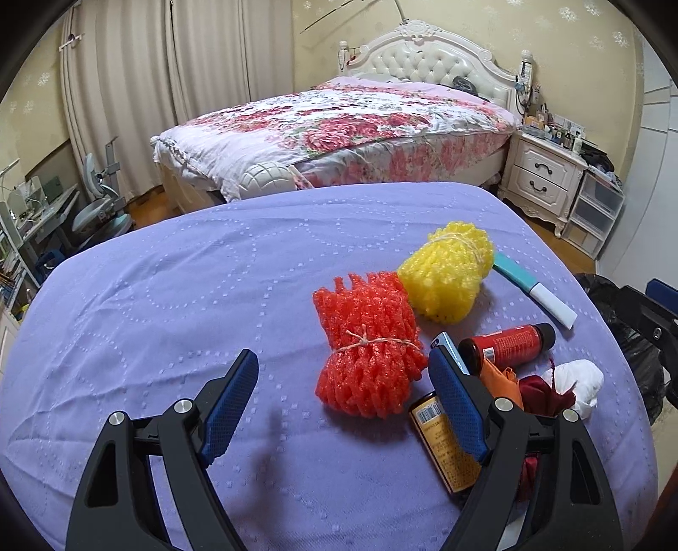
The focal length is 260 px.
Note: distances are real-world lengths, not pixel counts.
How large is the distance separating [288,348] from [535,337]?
153 millimetres

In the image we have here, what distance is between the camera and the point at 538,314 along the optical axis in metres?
0.157

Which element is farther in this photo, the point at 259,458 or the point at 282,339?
the point at 282,339

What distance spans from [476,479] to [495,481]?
58 mm

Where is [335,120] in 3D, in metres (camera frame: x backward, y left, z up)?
(-0.570, 0.017, 0.419)

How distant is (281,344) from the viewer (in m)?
0.156

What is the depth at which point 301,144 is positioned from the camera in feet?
1.477

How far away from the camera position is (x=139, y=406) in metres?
0.119

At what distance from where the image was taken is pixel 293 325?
0.166 metres

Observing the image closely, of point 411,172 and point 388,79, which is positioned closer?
point 411,172

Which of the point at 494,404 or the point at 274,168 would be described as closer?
the point at 494,404

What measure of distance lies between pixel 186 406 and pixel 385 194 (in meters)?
0.280

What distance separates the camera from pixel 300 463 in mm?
106

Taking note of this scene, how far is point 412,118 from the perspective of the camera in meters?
0.660

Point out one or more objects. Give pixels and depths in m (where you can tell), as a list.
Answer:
- yellow foam net [447, 271]
- red bottle [507, 340]: 0.123 m
- red foam net [368, 352]
- table [169, 296]: 0.188 m
- orange-labelled bottle [440, 441]: 0.095 m

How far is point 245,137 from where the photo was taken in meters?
0.469

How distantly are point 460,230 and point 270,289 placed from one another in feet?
0.465

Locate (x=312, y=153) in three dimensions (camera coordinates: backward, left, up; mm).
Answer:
(-451, 56, 250)
